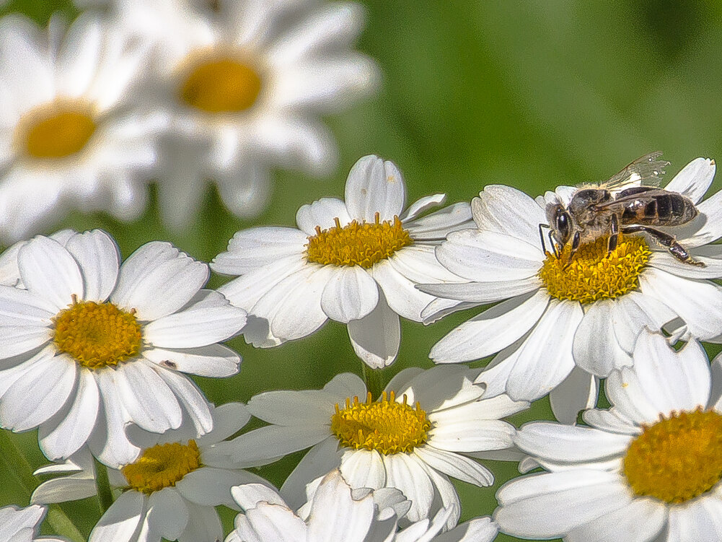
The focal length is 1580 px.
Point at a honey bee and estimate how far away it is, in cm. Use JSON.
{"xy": [623, 211], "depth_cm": 14.1}
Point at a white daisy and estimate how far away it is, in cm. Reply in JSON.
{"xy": [590, 291], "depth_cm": 13.2}
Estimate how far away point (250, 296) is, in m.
0.144
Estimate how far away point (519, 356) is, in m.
0.128
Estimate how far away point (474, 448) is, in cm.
12.8
